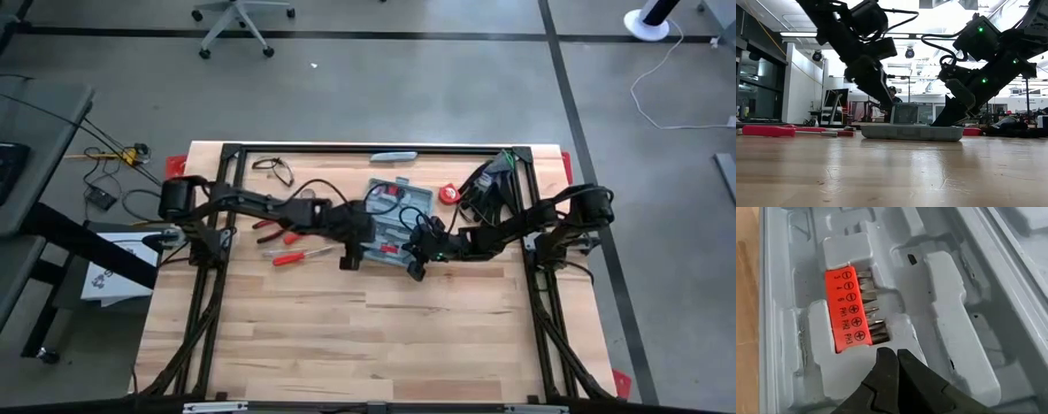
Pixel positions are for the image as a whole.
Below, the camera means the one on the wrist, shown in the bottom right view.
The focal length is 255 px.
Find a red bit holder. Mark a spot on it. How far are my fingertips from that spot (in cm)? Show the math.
Where the fingertips would meet: pixel (899, 364), depth ~ 10.9 cm
Red bit holder: pixel (853, 308), depth ~ 12.6 cm
Forward = object depth - fingertip depth = 12.6 - 10.9 = 1.7 cm
Right of the fingertips ~ -2.1 cm
Down from the fingertips ~ -2.5 cm
Distance = sqrt(forward**2 + right**2 + down**2) = sqrt(1.7**2 + (-2.1)**2 + (-2.5)**2) = 3.7 cm
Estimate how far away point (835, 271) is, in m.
0.138
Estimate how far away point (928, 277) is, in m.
0.133
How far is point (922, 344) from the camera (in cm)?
12.1
